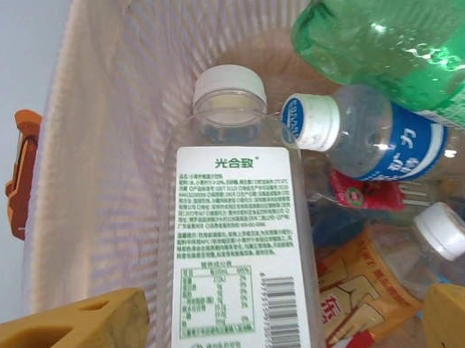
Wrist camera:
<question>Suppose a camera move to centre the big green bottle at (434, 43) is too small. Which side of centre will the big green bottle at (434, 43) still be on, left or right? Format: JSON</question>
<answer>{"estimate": "right"}</answer>
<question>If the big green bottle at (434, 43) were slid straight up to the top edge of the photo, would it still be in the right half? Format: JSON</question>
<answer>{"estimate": "yes"}</answer>
